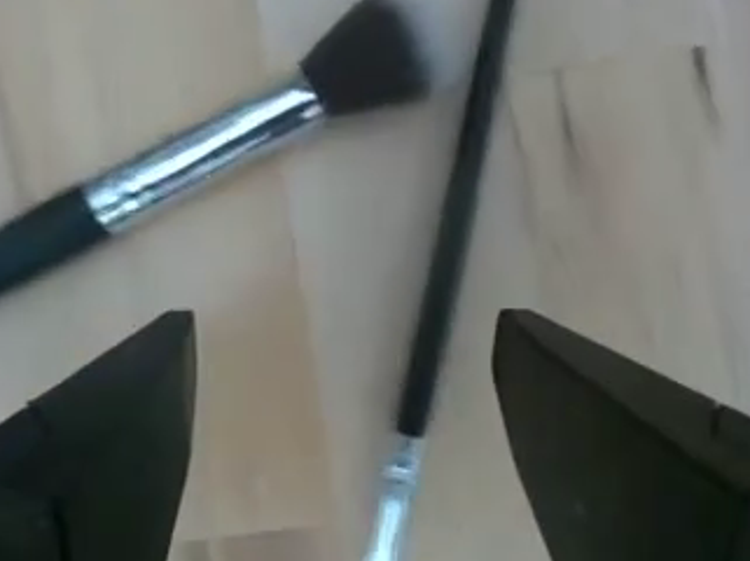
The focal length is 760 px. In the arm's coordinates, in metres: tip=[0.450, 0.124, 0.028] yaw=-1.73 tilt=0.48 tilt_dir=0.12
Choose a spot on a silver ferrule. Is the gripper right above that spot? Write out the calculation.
Silver ferrule: pixel (122, 195)
Going straight down, the gripper lands at: (370, 334)
Error right in the image ≈ -0.046 m
Error up in the image ≈ 0.027 m
Image right, in the arm's axes = (cos(yaw), sin(yaw)) = (cos(-1.73), sin(-1.73)) = (-0.159, -0.987)
Image up, in the arm's axes = (-sin(yaw), cos(yaw)) = (0.987, -0.159)
Move = error right × image right + error up × image up = -0.046 × (-0.159, -0.987) + 0.027 × (0.987, -0.159) = (0.034, 0.041) m
New position = tip + move = (0.450, 0.124) + (0.034, 0.041) = (0.484, 0.165) m
Length of the move = √(0.034² + 0.041²) = 0.053 m
Lined up (within 0.02 m)? 0.053 ≥ 0.02, so no
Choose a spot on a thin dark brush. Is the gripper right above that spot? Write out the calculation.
Thin dark brush: pixel (459, 185)
Going straight down, the gripper lands at: (370, 334)
Error right in the image ≈ 0.017 m
Error up in the image ≈ 0.028 m
Image right, in the arm's axes = (cos(yaw), sin(yaw)) = (cos(-1.73), sin(-1.73)) = (-0.159, -0.987)
Image up, in the arm's axes = (-sin(yaw), cos(yaw)) = (0.987, -0.159)
Move = error right × image right + error up × image up = 0.017 × (-0.159, -0.987) + 0.028 × (0.987, -0.159) = (0.025, -0.021) m
New position = tip + move = (0.450, 0.124) + (0.025, -0.021) = (0.475, 0.103) m
Length of the move = √(0.025² + (-0.021)²) = 0.033 m
Lined up (within 0.02 m)? 0.033 ≥ 0.02, so no
